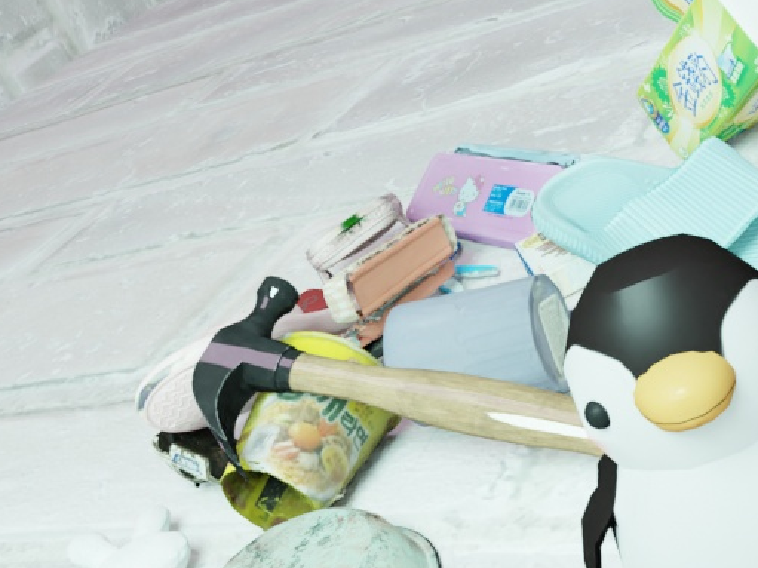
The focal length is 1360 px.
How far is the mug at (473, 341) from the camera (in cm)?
90.7
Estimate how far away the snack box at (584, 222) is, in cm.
102.8
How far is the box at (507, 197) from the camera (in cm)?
116.8
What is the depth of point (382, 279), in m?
0.984
